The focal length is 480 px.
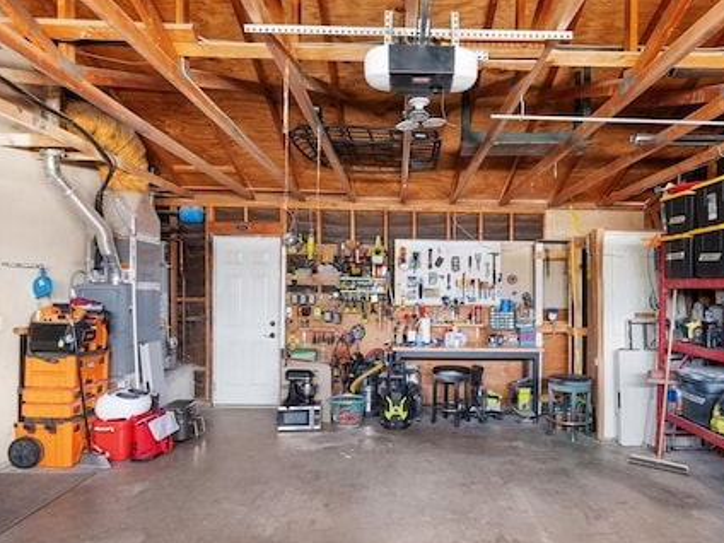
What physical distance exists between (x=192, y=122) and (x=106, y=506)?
3.86 m

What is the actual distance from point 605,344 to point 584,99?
2.45 m

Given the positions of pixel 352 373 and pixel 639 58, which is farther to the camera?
pixel 352 373

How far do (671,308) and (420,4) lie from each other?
132 inches

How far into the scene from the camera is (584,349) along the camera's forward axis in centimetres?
583

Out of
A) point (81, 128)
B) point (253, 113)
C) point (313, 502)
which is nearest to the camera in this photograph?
point (313, 502)

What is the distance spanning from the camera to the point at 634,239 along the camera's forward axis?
4851mm

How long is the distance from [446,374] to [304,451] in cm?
180

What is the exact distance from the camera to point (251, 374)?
21.7ft

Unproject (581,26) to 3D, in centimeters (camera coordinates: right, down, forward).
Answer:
(177, -196, 379)

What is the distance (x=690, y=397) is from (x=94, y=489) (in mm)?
4823

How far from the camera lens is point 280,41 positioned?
9.34 feet

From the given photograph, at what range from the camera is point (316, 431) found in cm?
533

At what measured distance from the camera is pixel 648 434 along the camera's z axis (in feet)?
14.6

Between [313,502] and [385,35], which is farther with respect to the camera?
[313,502]

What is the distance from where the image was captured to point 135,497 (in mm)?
3717

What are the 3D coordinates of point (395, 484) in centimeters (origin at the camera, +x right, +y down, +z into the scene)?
(28, 170, 376)

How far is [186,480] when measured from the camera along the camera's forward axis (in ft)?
13.3

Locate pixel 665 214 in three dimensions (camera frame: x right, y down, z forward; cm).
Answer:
(268, -50, 399)

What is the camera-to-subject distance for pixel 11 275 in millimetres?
4558

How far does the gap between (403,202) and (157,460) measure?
3.92 m

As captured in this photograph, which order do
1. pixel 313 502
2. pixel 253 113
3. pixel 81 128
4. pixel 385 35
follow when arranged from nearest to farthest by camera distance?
pixel 385 35 < pixel 313 502 < pixel 81 128 < pixel 253 113

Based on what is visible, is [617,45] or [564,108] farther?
[564,108]
